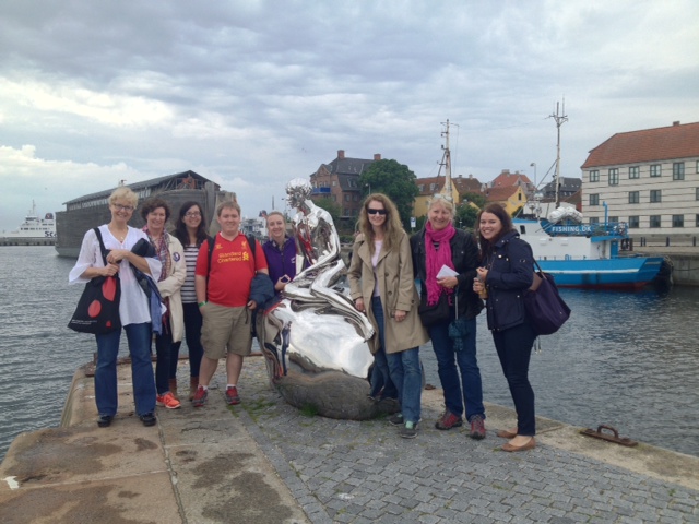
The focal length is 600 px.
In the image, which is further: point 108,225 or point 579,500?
point 108,225

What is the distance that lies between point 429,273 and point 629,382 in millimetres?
10056

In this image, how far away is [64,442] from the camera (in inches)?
204

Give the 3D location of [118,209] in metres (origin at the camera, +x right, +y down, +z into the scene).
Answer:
(-2.13, -0.49, 5.57)

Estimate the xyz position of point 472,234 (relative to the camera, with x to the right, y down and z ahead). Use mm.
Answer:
(1106, -251, 5434)

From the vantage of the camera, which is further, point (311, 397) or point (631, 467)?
point (311, 397)

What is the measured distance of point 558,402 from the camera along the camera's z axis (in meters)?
11.7

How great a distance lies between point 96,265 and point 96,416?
5.49 feet

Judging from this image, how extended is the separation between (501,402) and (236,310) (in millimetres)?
6787

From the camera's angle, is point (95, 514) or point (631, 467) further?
point (631, 467)

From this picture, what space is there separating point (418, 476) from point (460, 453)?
2.09 ft

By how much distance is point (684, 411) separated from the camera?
11.0m

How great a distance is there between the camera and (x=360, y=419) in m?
5.80

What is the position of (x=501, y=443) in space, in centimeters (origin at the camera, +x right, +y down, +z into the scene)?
(132, 157, 521)

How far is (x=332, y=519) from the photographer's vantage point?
3.79 m

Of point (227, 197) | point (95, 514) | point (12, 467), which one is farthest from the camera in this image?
point (227, 197)

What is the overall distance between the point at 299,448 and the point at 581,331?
17.9m

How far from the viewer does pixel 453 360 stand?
5594 mm

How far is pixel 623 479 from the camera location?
4.42 m

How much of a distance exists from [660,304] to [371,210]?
1039 inches

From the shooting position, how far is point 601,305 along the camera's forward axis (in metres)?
27.7

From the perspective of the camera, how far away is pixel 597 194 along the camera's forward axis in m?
54.3

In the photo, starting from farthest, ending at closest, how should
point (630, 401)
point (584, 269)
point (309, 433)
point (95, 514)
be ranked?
point (584, 269) → point (630, 401) → point (309, 433) → point (95, 514)
